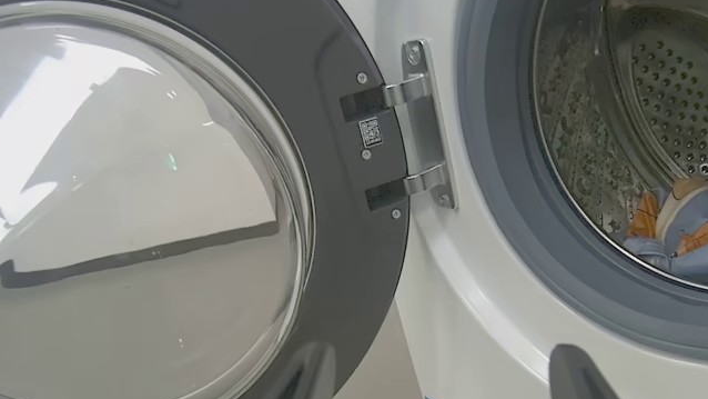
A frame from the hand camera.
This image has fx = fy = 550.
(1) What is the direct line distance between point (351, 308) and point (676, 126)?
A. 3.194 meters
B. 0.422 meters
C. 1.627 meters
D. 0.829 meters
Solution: B
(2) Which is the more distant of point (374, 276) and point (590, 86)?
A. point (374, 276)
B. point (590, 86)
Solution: B
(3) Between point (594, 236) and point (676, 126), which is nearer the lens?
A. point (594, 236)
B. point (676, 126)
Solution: A
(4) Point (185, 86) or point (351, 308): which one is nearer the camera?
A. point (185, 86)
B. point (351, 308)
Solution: A
